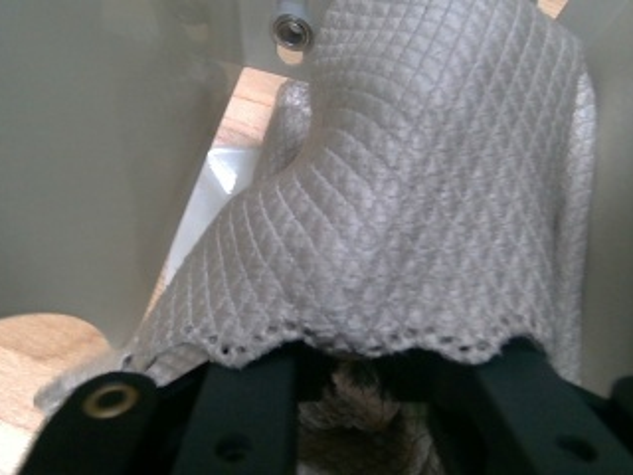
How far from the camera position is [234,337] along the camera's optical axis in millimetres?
66

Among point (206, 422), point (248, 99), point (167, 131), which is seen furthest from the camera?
point (248, 99)

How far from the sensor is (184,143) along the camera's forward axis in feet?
0.381

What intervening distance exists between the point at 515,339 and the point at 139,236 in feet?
0.267

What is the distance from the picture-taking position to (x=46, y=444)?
0.050 metres

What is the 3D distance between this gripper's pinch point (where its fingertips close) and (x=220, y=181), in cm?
3.9

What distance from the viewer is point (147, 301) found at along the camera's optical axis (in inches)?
4.06

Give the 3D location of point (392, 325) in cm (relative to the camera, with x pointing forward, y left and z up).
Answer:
(6.6, -1.2, -1.3)

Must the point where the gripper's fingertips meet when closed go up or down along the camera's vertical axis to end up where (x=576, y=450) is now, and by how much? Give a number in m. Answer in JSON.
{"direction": "down", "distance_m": 0.018}

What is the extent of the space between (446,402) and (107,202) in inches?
3.41

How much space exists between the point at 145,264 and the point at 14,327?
0.041 m

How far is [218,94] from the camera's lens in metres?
0.138

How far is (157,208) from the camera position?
0.104 metres

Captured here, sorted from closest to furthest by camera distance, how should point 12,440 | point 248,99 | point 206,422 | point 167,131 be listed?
1. point 206,422
2. point 12,440
3. point 167,131
4. point 248,99

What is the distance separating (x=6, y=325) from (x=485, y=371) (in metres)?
0.111

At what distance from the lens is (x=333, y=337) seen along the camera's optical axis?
66 mm

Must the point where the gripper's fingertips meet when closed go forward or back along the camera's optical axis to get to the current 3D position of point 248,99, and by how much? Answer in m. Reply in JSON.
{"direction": "forward", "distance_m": 0.025}

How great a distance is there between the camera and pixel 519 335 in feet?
0.221

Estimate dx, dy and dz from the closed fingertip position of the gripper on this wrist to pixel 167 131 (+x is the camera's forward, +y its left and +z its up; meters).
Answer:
(0.005, 0.048, 0.036)

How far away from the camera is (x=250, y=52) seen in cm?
14.4

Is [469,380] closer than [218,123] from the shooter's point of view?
Yes

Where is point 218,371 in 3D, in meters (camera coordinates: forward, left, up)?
(0.062, 0.014, -0.019)

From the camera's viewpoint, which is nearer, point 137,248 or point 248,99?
point 137,248

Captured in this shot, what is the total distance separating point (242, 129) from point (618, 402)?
11.3 cm

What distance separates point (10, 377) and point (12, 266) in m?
0.027

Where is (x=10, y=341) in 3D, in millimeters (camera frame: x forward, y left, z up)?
(104, 76, -26)

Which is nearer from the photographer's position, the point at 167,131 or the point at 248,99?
the point at 167,131
